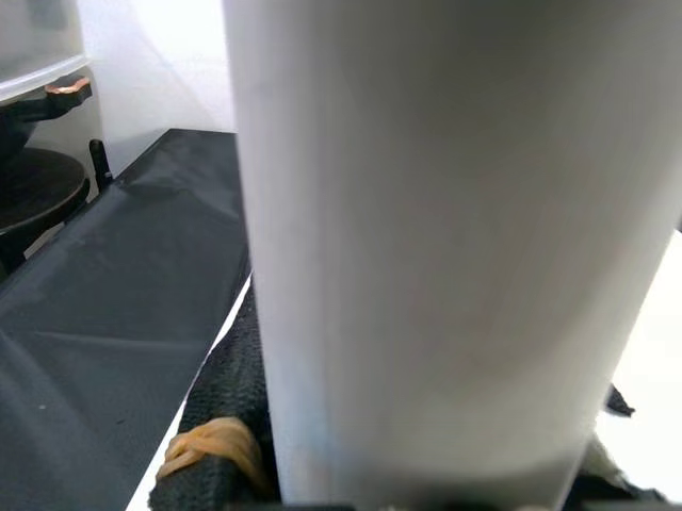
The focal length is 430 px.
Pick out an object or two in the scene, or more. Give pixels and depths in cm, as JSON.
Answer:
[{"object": "leg", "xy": [427, 245], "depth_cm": 4.7}]

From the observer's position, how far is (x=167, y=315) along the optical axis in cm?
33.2

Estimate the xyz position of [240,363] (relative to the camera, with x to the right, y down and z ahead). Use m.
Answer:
(-0.017, 0.019, 0.070)

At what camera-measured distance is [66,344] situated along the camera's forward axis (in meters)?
0.301

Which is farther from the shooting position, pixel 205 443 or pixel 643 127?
pixel 205 443

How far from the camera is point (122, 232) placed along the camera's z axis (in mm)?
417

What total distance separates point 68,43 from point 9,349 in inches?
18.97

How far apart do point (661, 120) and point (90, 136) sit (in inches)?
31.77

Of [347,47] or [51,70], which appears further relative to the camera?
[51,70]

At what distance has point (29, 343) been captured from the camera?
0.300m

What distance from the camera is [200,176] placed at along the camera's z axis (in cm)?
53.2

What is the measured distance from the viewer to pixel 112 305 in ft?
1.103

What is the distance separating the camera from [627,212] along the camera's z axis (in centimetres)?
4.6

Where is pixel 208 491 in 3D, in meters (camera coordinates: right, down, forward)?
(-0.019, 0.034, 0.060)

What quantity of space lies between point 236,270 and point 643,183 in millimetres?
360

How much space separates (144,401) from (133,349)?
0.047m

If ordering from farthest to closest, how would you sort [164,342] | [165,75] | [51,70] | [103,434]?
1. [165,75]
2. [51,70]
3. [164,342]
4. [103,434]

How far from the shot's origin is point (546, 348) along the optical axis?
0.052 meters
